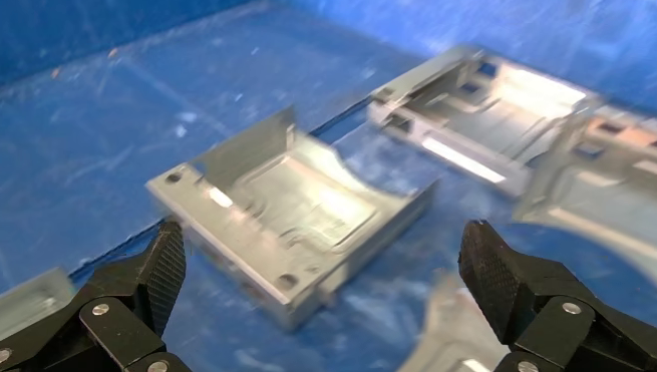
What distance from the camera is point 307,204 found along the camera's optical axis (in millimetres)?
256

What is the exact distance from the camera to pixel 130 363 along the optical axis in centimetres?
8.2

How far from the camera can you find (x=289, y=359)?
184mm

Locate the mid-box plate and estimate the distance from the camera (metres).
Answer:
(301, 208), 0.254 metres

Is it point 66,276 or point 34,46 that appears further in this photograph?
point 34,46

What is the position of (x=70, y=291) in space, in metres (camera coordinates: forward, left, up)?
(0.206, 0.129, -0.053)

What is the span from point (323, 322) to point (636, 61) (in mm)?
270

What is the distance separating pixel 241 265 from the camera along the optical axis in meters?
0.191

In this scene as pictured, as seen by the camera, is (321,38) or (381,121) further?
(321,38)

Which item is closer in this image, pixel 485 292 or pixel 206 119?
pixel 485 292

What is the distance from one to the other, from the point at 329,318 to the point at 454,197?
0.372 ft

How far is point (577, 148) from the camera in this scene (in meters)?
0.299

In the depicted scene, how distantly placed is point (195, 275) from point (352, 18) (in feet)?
1.071

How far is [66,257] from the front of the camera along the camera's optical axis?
0.727ft

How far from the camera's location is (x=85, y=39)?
0.379 meters

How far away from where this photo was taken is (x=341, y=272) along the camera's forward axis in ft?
0.661

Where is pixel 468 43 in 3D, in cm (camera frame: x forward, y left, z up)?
(37.9, -11.6, 11.8)

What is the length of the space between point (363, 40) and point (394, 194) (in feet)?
0.715
